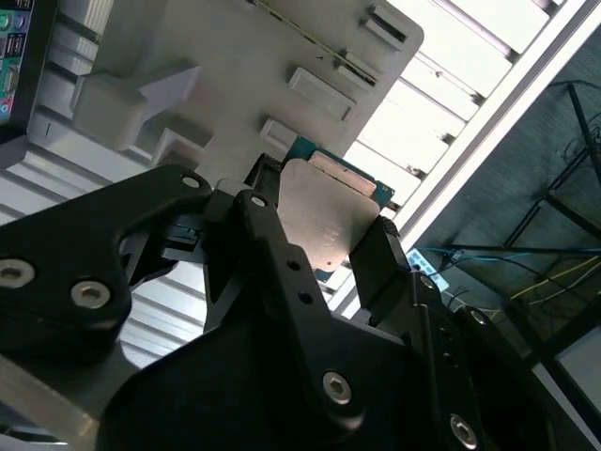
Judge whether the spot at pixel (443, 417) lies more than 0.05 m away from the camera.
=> yep
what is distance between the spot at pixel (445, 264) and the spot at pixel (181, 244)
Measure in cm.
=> Estimated: 134.1 cm.
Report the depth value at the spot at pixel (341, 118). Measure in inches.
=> I'd estimate 12.1 in.
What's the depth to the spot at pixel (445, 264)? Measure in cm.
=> Its depth is about 131.9 cm.
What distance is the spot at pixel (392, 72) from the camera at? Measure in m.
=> Looks like 0.300 m.
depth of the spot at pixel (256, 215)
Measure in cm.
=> About 10.6 cm from the camera.
